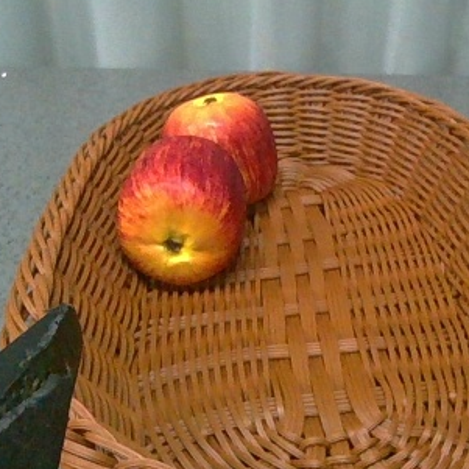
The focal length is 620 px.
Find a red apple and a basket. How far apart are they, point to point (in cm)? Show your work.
Red apple: pixel (179, 206), depth ~ 29.0 cm
Basket: pixel (377, 384), depth ~ 26.9 cm
Offset across the image ~ 11.7 cm
Depth offset = 29.0 - 26.9 = 2.1 cm
Straight-line distance = sqrt(offset across the image**2 + depth offset**2) = sqrt(11.7**2 + 2.1**2) = 11.9 cm
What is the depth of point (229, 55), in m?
0.666
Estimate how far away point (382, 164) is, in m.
0.416
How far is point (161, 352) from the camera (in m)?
0.281
